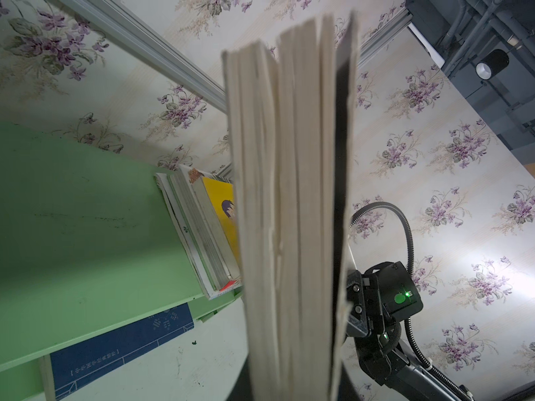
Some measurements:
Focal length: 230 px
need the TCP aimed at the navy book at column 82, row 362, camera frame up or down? down
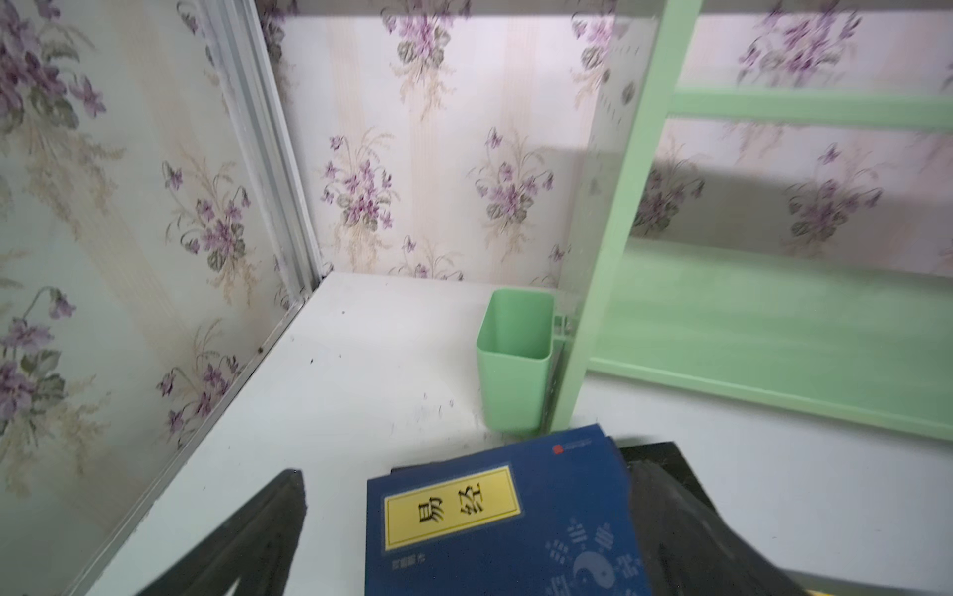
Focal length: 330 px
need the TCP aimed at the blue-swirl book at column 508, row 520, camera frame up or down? down
